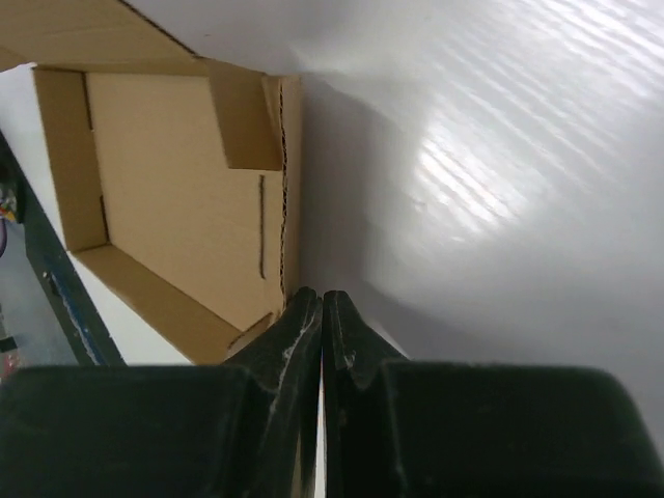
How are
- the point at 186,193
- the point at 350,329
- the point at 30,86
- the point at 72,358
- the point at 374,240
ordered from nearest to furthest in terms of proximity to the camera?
the point at 350,329
the point at 374,240
the point at 186,193
the point at 30,86
the point at 72,358

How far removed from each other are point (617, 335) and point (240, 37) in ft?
0.55

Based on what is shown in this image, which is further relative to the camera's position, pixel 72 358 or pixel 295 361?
pixel 72 358

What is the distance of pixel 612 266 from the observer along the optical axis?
9.7cm

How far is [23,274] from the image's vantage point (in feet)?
1.96

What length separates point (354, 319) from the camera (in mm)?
108

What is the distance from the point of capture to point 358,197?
0.14 m

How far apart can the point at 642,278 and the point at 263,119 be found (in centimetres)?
12.4

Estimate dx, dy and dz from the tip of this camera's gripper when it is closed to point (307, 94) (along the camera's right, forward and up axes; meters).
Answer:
(-0.006, 0.002, 0.075)

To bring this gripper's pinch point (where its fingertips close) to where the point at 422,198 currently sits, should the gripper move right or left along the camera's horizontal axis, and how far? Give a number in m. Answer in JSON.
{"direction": "right", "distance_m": 0.032}

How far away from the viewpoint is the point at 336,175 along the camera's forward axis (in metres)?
0.15

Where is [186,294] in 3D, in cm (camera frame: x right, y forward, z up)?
(-8.7, 24.8, -2.9)

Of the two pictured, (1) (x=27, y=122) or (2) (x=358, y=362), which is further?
(1) (x=27, y=122)

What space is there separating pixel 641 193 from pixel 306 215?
0.356 ft

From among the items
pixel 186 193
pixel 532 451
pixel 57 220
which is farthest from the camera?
pixel 57 220

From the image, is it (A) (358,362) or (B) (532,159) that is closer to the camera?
(A) (358,362)

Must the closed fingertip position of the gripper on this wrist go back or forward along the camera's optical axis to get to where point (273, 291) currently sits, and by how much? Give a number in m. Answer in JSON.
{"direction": "forward", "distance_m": 0.038}

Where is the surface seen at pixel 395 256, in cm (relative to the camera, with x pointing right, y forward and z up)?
(2.3, 14.0, -0.4)

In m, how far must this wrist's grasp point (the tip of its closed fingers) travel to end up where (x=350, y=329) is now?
0.05

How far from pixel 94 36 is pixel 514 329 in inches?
7.22

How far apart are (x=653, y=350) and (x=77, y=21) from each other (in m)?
0.20

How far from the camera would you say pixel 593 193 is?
97 mm

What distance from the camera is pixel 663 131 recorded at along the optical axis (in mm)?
86

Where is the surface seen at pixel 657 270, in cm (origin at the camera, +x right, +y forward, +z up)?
(7.5, 9.2, -0.6)

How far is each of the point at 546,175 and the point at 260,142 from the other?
0.316 feet

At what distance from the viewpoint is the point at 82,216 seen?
297 millimetres

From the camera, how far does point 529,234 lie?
0.357 ft
